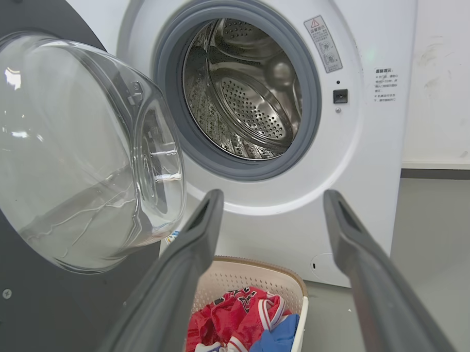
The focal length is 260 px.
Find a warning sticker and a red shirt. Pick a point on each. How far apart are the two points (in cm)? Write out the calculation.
Warning sticker: pixel (322, 44), depth ≈ 38.0 cm
Red shirt: pixel (239, 313), depth ≈ 52.5 cm
Difference across the image ≈ 50.0 cm
Depth difference = 52.5 - 38.0 = 14.5 cm
Total distance = √(difference across the image² + depth difference²) = √(50.0² + 14.5²) = 52.1 cm
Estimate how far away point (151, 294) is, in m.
0.067
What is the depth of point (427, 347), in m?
0.055
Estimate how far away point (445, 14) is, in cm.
74.0
